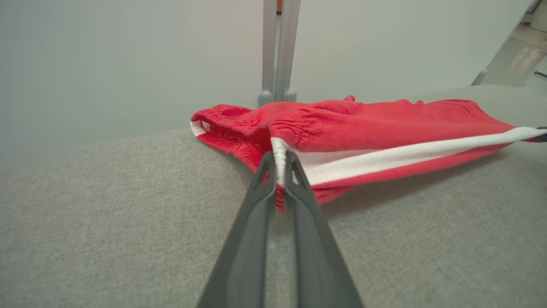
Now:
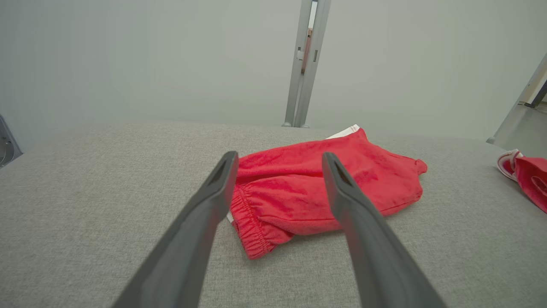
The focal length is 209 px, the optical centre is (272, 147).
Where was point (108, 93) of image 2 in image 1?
out of view
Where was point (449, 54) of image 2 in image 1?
out of view
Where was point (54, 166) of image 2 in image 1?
out of view
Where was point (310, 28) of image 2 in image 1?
out of view
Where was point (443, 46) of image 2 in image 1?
out of view
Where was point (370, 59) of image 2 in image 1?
out of view
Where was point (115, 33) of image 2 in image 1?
out of view
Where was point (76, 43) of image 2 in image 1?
out of view
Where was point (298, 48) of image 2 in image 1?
out of view
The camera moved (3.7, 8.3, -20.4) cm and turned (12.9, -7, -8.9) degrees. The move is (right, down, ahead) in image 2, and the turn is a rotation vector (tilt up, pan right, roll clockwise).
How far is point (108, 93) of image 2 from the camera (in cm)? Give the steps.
In image 1: out of view, so can't triangulate
Depth ≈ 65.7 cm
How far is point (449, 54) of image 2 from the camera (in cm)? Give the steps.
In image 1: out of view, so can't triangulate
Depth ≈ 70.8 cm
